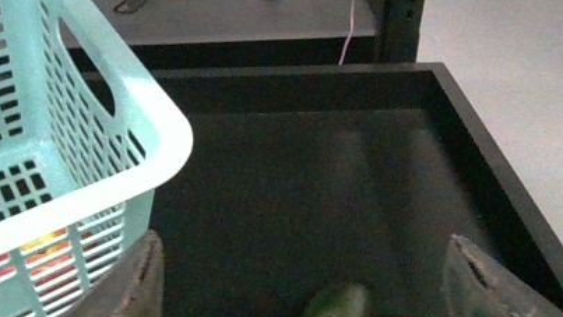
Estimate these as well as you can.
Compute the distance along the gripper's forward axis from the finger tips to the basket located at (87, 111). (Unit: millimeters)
Approximately 279 mm.
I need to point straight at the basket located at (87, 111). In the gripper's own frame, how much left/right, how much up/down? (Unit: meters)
The gripper should go 0.131 m left and 0.120 m down.
